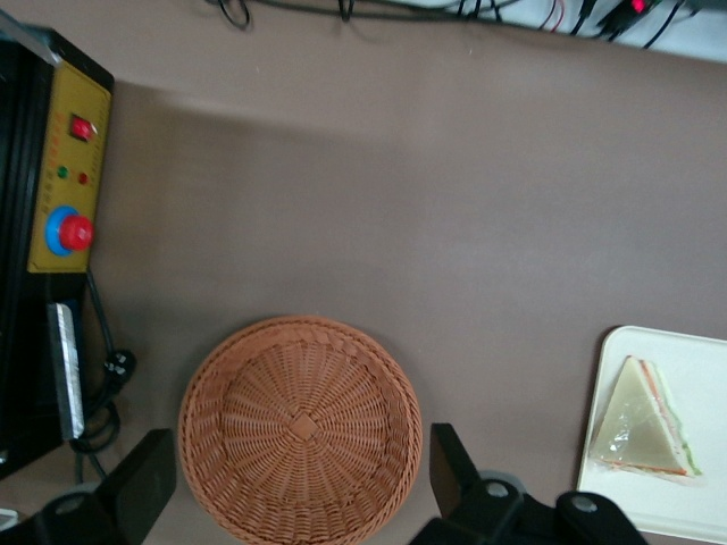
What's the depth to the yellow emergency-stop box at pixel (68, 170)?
0.502 metres

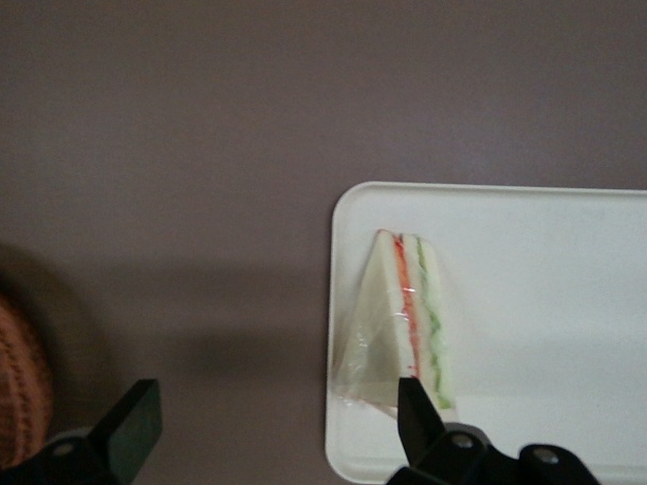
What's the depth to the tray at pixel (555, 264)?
0.350 metres

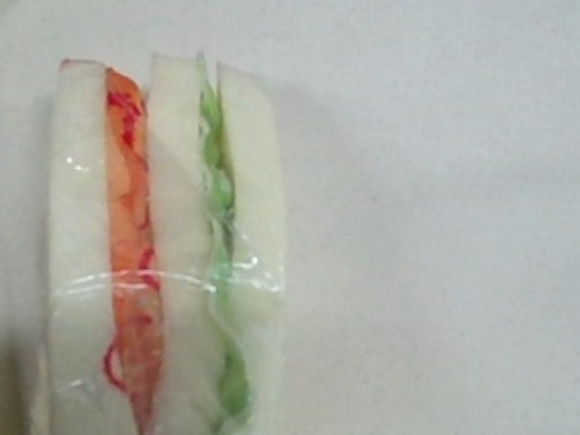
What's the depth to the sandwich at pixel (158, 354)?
0.129 metres

